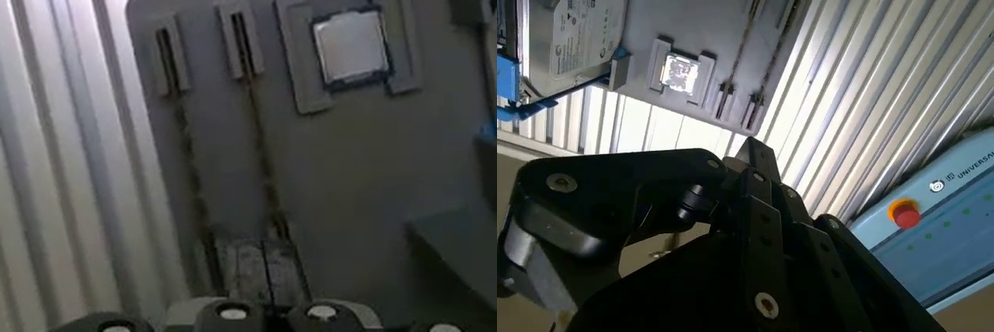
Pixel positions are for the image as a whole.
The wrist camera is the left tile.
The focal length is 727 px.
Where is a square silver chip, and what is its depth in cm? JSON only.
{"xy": [353, 50], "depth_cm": 35.3}
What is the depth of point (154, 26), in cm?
34.1
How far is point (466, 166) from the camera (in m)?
0.371
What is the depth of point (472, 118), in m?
0.369
